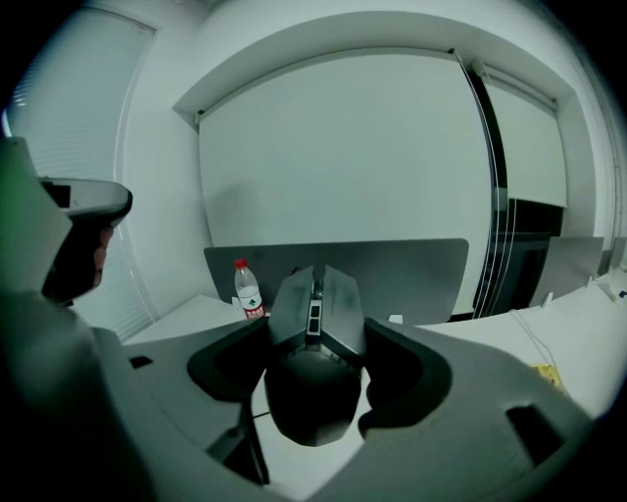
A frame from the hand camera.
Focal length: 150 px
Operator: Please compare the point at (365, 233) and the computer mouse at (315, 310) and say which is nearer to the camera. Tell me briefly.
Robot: the computer mouse at (315, 310)
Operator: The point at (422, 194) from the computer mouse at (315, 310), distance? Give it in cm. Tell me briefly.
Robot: Around 48.4 cm.
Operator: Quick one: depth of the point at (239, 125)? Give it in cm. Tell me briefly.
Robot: Roughly 47.1 cm.
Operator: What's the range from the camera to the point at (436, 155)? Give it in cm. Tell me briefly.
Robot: It's about 33.4 cm away.
